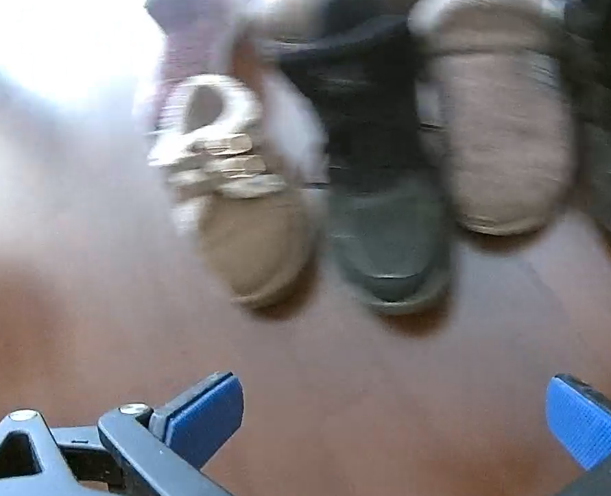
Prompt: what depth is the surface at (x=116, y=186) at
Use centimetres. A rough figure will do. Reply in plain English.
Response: It's 60cm away.

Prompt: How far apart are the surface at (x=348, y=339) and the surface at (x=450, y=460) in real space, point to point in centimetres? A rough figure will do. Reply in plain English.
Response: Straight line: 13cm.

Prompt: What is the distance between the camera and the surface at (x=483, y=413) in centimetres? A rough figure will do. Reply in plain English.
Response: About 35cm from the camera.

